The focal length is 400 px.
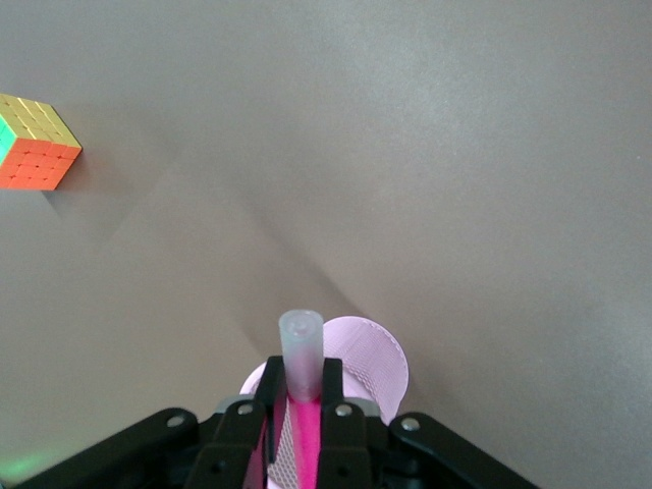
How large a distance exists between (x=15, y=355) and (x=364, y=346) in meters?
0.42

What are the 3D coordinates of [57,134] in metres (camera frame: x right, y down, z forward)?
(-0.247, -0.104, 0.356)

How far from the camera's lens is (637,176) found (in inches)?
9.04

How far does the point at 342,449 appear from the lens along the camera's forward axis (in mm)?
94

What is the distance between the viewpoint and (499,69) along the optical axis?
0.25m

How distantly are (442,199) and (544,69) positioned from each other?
0.321ft

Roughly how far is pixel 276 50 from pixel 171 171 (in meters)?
0.14

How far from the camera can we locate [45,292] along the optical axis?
41.1 centimetres

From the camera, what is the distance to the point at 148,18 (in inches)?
13.05

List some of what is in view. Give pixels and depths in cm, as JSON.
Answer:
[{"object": "colour cube", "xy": [36, 143], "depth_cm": 33.3}, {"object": "pink cup", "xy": [372, 357], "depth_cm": 24.7}]

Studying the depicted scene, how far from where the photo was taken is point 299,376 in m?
0.14

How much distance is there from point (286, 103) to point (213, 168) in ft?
0.27

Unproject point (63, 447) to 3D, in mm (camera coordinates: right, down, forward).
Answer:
(-289, 217, 427)

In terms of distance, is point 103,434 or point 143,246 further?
point 103,434

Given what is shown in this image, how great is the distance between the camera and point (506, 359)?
0.871ft

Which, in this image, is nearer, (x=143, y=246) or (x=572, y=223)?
(x=572, y=223)

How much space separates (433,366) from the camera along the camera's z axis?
28.3 centimetres

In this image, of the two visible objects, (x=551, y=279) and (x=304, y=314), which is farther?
(x=551, y=279)
